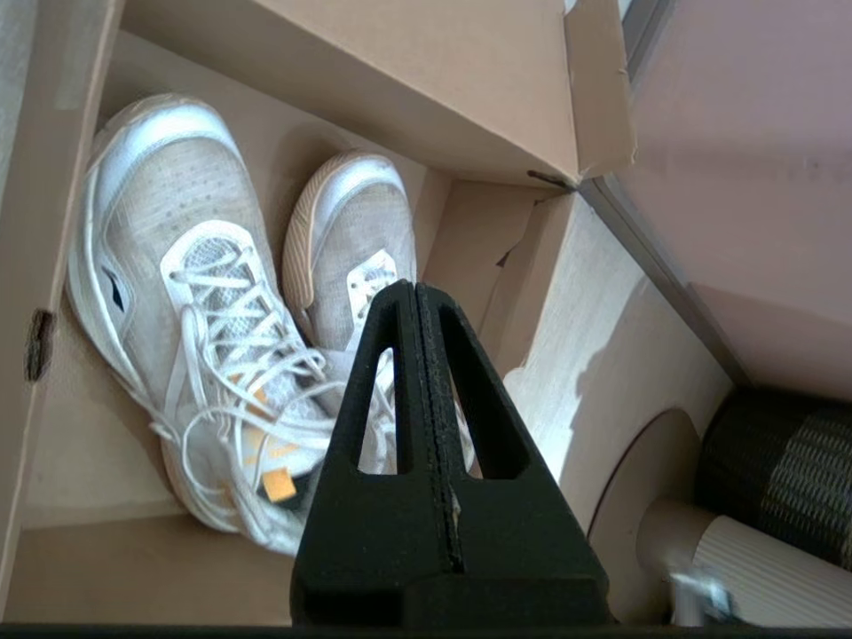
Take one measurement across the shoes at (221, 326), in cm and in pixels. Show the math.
Real span ≈ 9.6 cm
Opposite edges: (114, 371), (282, 301)
Span in pixels = √((282 - 114)² + (371 - 301)²) = 182 px
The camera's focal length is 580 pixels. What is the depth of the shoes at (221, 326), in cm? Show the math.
Depth = focal length × real span / span in pixels = 580 × 9.6 / 182 = 30.6 cm
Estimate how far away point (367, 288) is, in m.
0.366
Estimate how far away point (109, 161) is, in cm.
26.5
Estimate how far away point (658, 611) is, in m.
1.075
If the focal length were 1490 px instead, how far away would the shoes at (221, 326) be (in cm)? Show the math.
Depth = focal length × real span / span in pixels = 1490 × 9.6 / 182 = 78.6 cm
